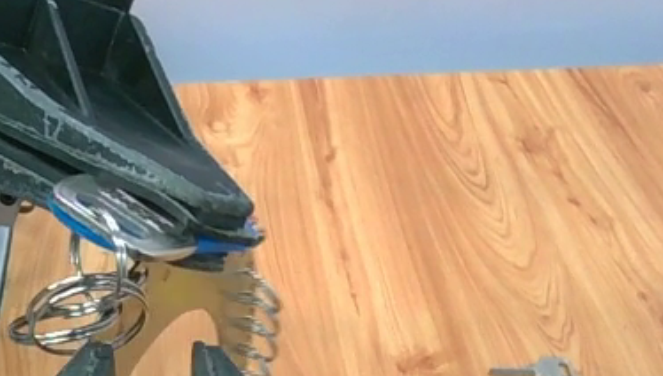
For this image, determine the depth of pixel <226, 29>. A rough figure will do.
74 centimeters
For this image, determine the depth of pixel <229, 366>. A rough figure will do.
13 centimeters
For this image, determine the depth of pixel <424, 16>. A rough figure will do.
78 centimeters
For this image, determine the depth of pixel <314, 366>. A rough figure will do.
50 centimeters
